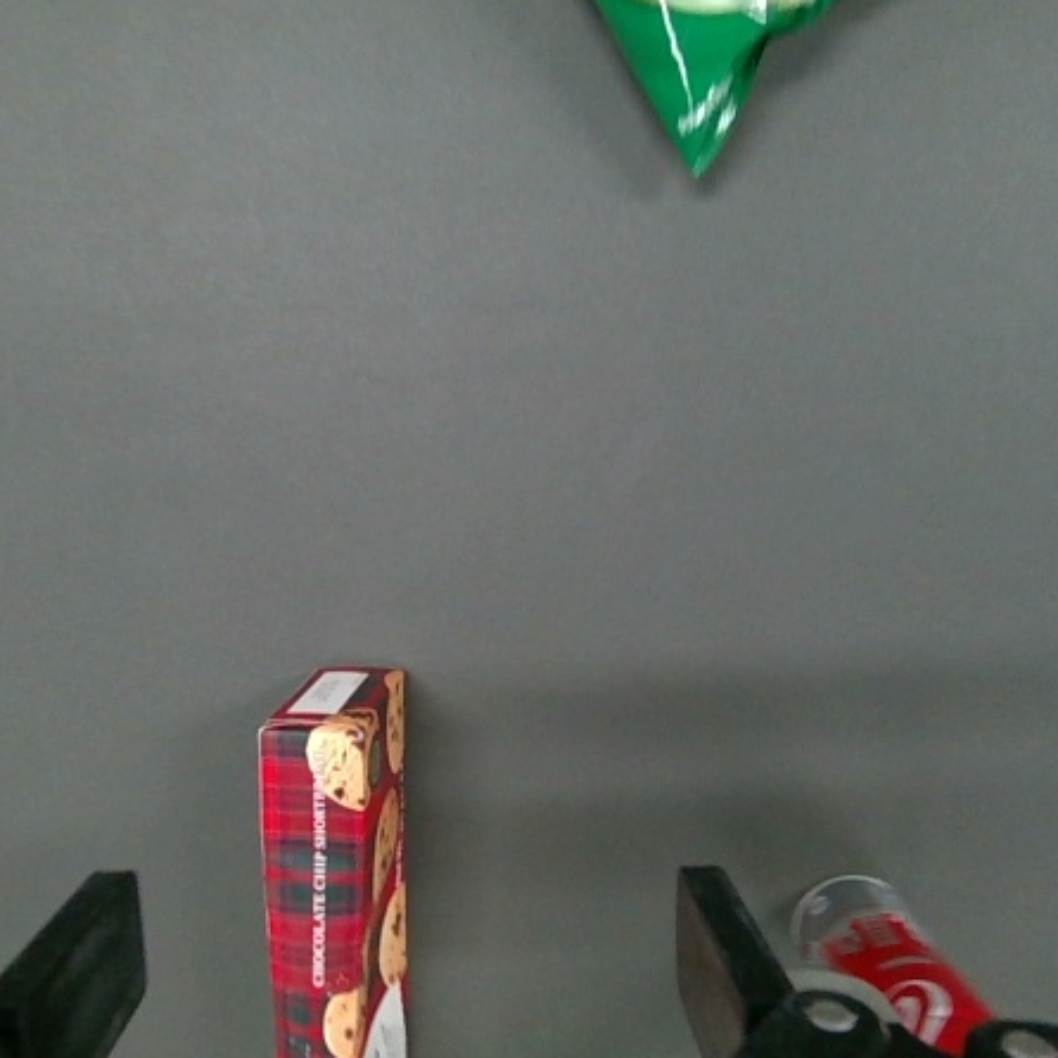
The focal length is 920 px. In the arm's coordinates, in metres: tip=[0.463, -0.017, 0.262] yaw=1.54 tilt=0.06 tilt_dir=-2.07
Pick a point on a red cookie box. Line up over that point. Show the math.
Red cookie box: at (335, 921)
Going straight down, the gripper lands at: (471, 615)
Error right in the picture ≈ -0.048 m
Error up in the picture ≈ -0.102 m
Picture right, in the arm's axes = (cos(yaw), sin(yaw)) = (cos(1.54), sin(1.54)) = (0.031, 1.000)
Picture up, in the arm's axes = (-sin(yaw), cos(yaw)) = (-1.000, 0.031)
Move = error right × picture right + error up × picture up = -0.048 × (0.031, 1.000) + (-0.102) × (-1.000, 0.031) = (0.101, -0.051) m
Target = tip + move = (0.463, -0.017) + (0.101, -0.051) = (0.564, -0.068) m
Distance to move = √(0.101² + (-0.051)²) = 0.113 m
Lined up already (within 0.02 m)? 0.113 ≥ 0.02, so no
